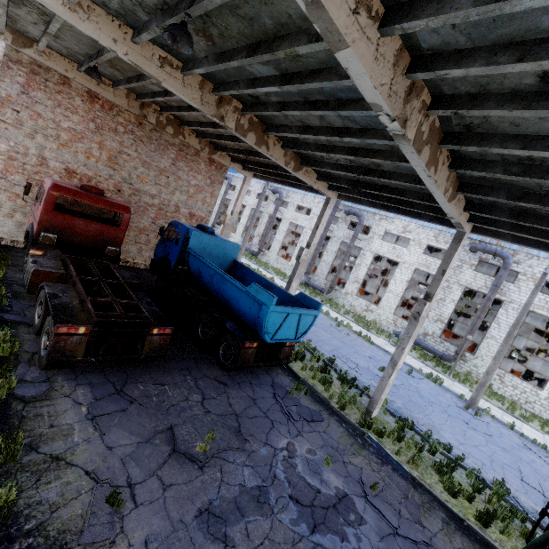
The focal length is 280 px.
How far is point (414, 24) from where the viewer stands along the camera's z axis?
11.1 ft

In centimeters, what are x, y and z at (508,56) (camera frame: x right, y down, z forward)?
(290, -271, 349)

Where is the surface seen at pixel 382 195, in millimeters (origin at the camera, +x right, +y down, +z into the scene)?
(4362, -3193, 11459)

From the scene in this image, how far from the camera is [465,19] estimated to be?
3.08 m

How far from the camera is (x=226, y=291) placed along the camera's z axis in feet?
34.7

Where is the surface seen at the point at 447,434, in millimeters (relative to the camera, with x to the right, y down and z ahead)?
(7292, 6753, 12074)

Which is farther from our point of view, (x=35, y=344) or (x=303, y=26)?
(x=35, y=344)

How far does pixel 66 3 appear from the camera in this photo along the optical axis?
19.1ft

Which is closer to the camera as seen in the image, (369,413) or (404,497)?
(404,497)

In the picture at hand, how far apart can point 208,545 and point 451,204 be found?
934cm

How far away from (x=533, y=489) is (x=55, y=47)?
2395cm

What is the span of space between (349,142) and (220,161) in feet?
34.1

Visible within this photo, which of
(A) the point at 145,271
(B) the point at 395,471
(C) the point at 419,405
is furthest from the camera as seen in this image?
(A) the point at 145,271

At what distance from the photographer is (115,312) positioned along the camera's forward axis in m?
7.56

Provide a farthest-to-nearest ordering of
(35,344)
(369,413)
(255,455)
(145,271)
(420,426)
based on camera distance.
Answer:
1. (145,271)
2. (420,426)
3. (369,413)
4. (35,344)
5. (255,455)

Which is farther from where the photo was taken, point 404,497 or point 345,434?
point 345,434

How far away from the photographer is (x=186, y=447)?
6.24 m

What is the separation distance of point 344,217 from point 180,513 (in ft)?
108

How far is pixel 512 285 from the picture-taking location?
22.9 metres

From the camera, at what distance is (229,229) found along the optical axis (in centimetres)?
1912

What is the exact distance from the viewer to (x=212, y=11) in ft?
16.4

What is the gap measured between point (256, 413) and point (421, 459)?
5940 millimetres

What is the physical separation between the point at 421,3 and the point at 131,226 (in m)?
15.7
